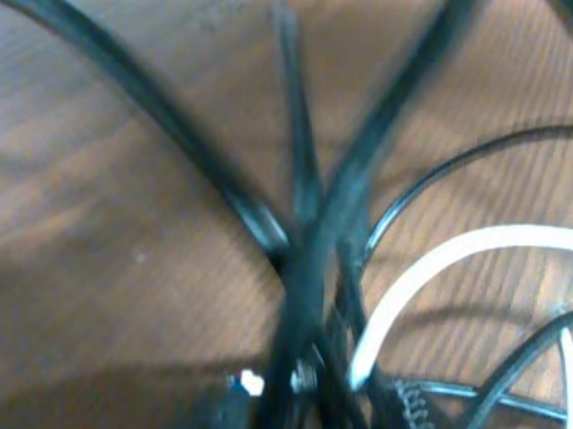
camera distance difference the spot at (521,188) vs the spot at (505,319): 0.042 m.
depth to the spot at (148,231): 0.165 m.
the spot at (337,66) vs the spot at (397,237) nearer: The spot at (397,237).
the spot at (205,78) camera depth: 0.219 m.
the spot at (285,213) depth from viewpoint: 0.176 m.
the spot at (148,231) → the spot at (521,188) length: 0.153 m.
